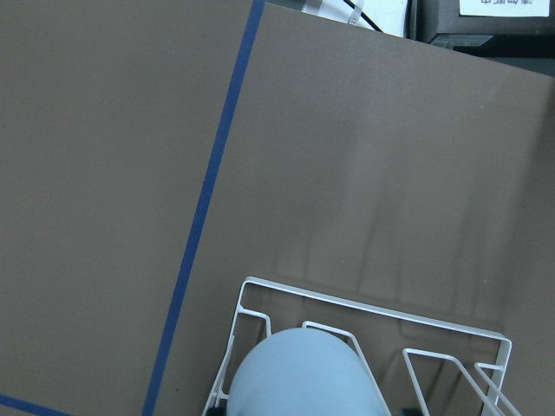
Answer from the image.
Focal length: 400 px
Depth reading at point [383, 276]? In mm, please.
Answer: In camera coordinates, point [383, 276] has a depth of 343 millimeters.
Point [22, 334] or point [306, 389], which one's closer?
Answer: Of point [306, 389] and point [22, 334], the one in front from the camera's view is point [306, 389].
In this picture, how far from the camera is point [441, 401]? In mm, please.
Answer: Point [441, 401] has a depth from the camera of 347 millimeters.
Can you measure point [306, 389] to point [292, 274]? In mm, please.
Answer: The actual distance between point [306, 389] and point [292, 274] is close to 205 millimeters.
